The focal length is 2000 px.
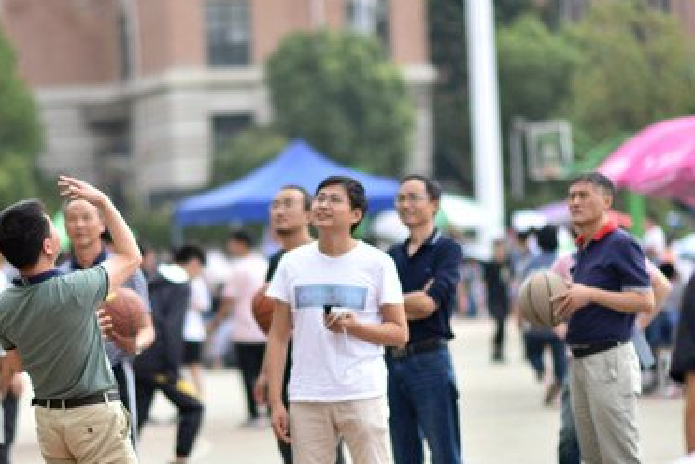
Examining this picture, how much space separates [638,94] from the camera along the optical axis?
66402 millimetres

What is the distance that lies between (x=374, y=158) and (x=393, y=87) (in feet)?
7.98

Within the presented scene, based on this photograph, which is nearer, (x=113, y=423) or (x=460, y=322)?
(x=113, y=423)

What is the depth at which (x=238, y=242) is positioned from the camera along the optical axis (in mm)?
23034

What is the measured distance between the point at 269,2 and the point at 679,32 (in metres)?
14.2

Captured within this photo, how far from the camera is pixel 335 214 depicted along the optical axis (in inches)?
368

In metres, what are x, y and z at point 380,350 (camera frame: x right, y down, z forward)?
(0.15, 0.56, 9.45)

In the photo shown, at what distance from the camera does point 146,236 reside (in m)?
60.5

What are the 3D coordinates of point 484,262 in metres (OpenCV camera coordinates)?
(2.44, 0.55, 35.71)

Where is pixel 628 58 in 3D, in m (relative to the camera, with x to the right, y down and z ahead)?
(9.27, -5.70, 66.73)

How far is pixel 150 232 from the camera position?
6099 cm

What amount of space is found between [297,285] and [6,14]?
214ft

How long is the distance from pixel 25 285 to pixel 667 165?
14.4m

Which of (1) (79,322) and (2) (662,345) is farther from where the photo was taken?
(2) (662,345)

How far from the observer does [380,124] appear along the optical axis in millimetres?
66182

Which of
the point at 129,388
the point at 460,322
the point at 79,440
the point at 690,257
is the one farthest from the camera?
the point at 460,322

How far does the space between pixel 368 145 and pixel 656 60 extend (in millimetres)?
10228

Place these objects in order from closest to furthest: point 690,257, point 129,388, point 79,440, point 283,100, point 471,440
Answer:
point 79,440, point 129,388, point 471,440, point 690,257, point 283,100

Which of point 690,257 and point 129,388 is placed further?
point 690,257

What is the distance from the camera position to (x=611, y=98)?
2648 inches

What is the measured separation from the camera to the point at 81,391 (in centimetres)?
850

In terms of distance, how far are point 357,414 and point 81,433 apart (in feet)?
4.65

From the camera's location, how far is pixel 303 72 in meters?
66.1
